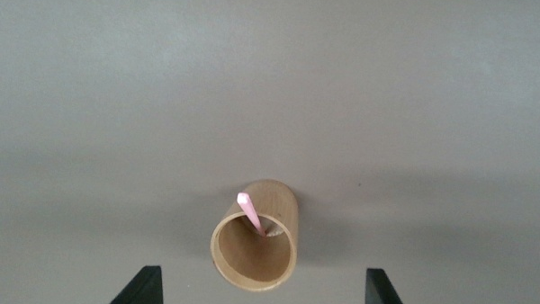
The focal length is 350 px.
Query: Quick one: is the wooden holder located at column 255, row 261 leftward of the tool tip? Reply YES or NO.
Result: YES.
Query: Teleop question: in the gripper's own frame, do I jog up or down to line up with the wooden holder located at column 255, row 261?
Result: Down.
